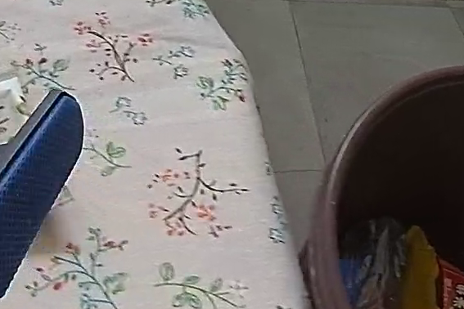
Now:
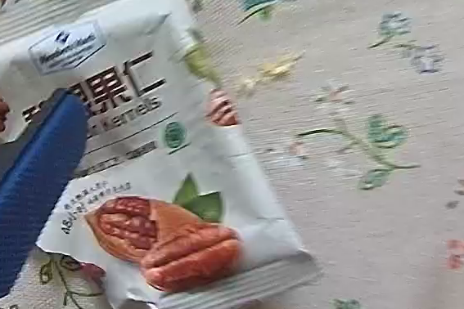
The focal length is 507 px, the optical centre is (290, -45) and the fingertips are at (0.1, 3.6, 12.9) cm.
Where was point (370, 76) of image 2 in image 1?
[108, 125]
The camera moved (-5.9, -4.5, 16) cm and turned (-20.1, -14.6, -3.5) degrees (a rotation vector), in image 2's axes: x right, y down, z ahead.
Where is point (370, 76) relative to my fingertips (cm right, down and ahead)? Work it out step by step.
Match in image 1: (108, 125)
Lens distortion: too large to triangulate
Depth by eye ≈ 14.8 cm
Right of the camera = (x - centre x) * depth / focal length = (370 - 290) * 14.8 / 507 = 2.3 cm
Down from the camera = (y - centre y) * depth / focal length = (76 - (-45)) * 14.8 / 507 = 3.5 cm
From the fingertips = (right, down, depth) - fingertips = (2.3, 3.5, 14.8) - (0.1, 3.6, 12.9) = (2.2, -0.1, 1.9) cm
Would closing now pinch that exact spot? no
